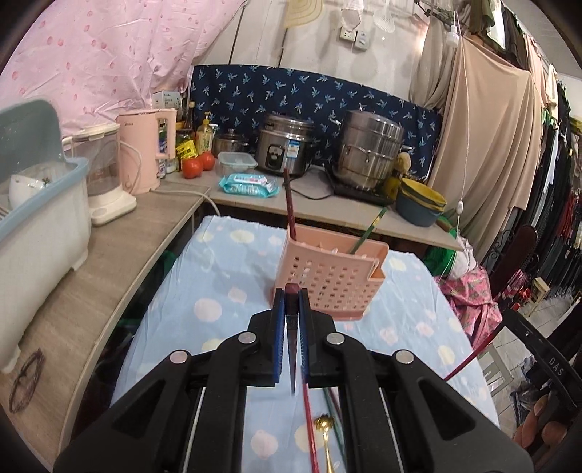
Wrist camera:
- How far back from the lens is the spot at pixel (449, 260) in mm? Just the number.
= 897
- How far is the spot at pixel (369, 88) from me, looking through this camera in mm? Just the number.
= 951
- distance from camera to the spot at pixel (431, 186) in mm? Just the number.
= 1093
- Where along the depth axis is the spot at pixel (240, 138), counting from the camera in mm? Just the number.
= 1023
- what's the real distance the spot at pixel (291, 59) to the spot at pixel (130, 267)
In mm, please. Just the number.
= 1259
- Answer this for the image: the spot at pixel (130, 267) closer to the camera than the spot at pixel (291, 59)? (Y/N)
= Y
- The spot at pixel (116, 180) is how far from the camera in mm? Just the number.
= 437
